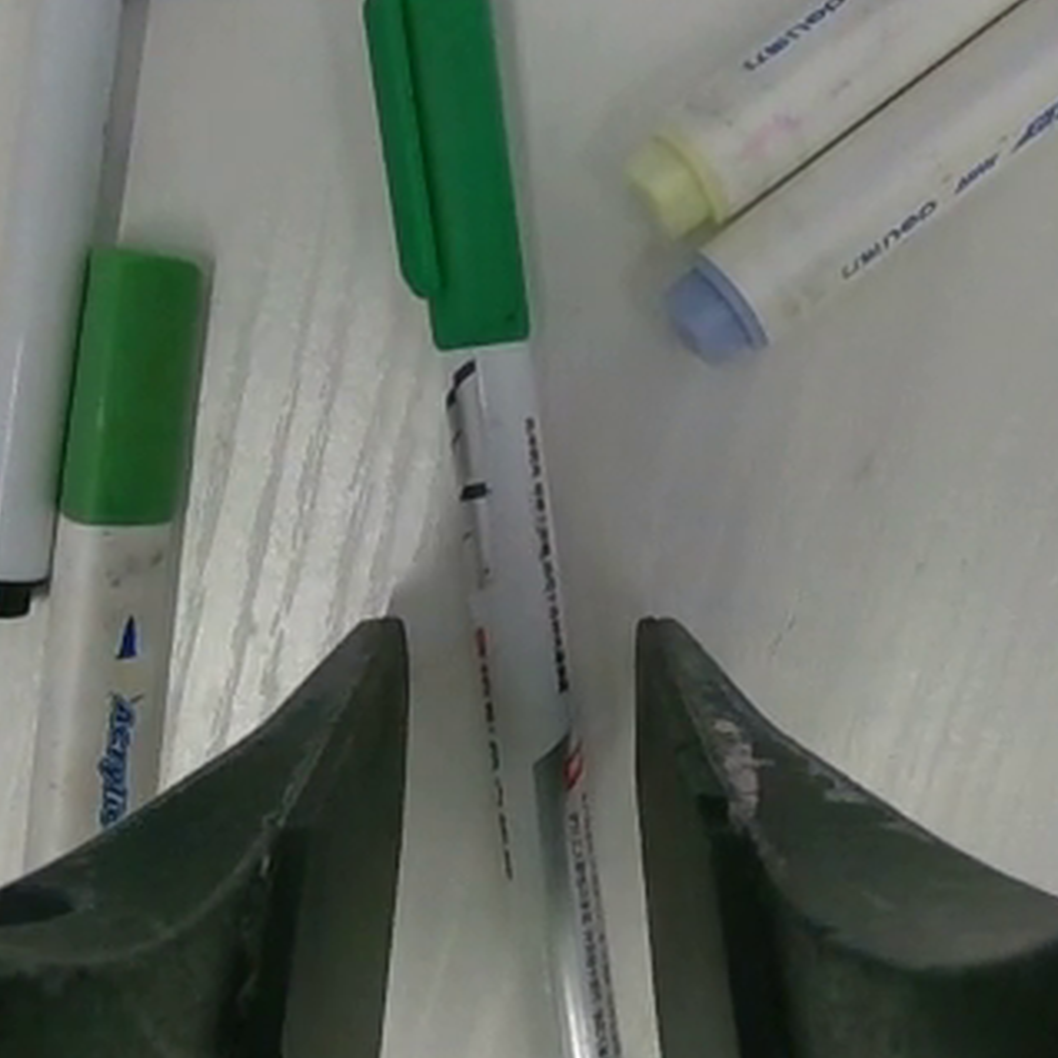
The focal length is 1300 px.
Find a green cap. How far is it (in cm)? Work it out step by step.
Position in the image: (430, 18)
Endpoints: (386, 162), (508, 146)
Size in the image = sqrt((508 - 386)**2 + (162 - 146)**2) = 123 px
True size ~ 1.3 cm
Depth = focal length * true size / size in the image = 1300 * 1.3 / 123 = 13.7 cm
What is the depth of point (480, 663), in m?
0.146
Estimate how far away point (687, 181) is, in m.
0.135
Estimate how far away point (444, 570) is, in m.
0.151
